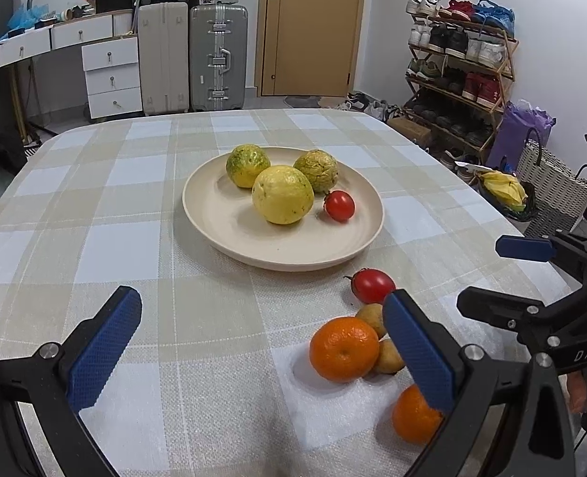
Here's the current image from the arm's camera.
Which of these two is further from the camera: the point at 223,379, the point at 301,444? point at 223,379
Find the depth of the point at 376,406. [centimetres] 18.5
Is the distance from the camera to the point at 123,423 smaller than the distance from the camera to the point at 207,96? yes
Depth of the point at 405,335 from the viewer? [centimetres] 10.0
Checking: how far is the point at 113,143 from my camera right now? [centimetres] 44.3
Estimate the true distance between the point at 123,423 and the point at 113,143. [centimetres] 48.0
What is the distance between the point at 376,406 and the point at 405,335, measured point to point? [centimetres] 12.5
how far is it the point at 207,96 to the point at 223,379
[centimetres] 210.2
